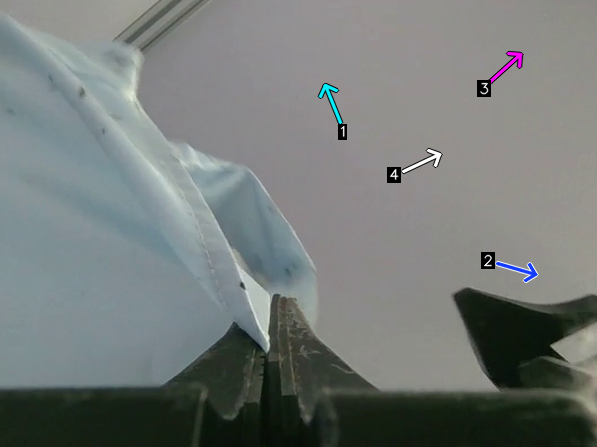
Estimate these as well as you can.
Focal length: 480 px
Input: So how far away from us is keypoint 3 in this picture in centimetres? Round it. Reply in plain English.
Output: The z-distance from the camera to keypoint 3 is 61 cm.
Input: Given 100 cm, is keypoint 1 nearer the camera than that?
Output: Yep.
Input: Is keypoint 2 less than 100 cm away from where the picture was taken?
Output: Yep.
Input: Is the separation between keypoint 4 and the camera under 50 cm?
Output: Nope.
